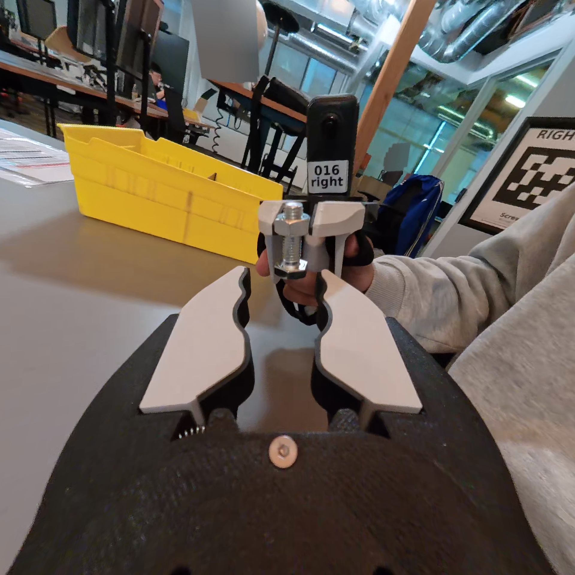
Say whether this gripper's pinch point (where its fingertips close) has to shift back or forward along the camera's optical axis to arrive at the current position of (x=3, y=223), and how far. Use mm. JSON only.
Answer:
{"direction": "forward", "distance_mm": 112}

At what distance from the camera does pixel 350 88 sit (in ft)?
16.14

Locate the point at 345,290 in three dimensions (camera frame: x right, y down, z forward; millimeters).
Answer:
(25, 1, 106)

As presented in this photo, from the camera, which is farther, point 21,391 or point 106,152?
point 106,152

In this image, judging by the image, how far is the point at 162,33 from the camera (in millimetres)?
4299

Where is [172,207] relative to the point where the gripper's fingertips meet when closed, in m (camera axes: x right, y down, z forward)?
(-0.151, -0.097, 0.175)

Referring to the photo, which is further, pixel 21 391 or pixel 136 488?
pixel 21 391

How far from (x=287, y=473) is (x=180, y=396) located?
3.4cm

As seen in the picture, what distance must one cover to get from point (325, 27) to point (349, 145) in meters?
5.97

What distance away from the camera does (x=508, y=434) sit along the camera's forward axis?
7.82 inches

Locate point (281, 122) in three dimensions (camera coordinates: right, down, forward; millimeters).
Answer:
(-35, -998, 1461)

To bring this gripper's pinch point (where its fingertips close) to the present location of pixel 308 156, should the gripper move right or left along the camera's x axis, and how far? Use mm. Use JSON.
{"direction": "right", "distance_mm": 21}

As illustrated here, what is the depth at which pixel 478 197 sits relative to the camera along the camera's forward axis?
30.16 inches

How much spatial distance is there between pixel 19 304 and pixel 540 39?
13.483 ft

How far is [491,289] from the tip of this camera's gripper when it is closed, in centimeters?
31.1

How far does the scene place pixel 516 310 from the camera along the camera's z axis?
0.23 metres

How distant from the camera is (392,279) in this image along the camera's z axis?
0.906 feet

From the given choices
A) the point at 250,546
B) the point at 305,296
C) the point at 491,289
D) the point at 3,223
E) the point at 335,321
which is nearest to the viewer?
the point at 250,546

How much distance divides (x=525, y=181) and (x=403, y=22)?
2.51m

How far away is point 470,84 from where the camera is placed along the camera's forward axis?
318.4cm

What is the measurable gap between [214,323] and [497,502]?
8.4 cm

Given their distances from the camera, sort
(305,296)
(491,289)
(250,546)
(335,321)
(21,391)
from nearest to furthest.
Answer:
(250,546) → (335,321) → (21,391) → (305,296) → (491,289)

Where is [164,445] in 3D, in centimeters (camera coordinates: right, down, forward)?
(-2.8, 3.6, 5.5)

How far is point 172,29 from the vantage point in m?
4.99

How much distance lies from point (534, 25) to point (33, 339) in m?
4.22

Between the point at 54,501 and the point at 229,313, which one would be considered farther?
the point at 229,313

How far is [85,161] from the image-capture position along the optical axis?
282 mm
